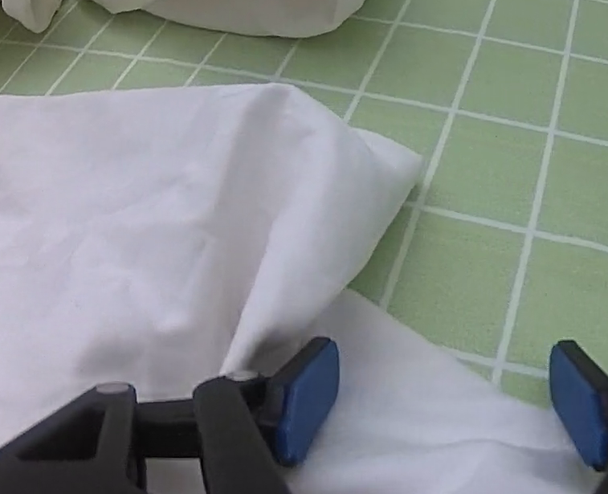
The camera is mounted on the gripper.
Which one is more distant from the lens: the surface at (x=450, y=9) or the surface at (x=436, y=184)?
the surface at (x=450, y=9)
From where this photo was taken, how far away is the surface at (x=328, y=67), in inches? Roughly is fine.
9 inches
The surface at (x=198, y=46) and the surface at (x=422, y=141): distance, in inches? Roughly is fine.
5 inches
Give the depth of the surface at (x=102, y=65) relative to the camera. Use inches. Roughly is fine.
11 inches
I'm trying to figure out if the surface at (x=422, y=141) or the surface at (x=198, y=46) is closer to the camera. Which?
the surface at (x=422, y=141)
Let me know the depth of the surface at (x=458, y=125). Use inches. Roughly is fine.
8 inches
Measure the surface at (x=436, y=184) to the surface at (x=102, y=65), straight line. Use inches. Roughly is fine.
7 inches
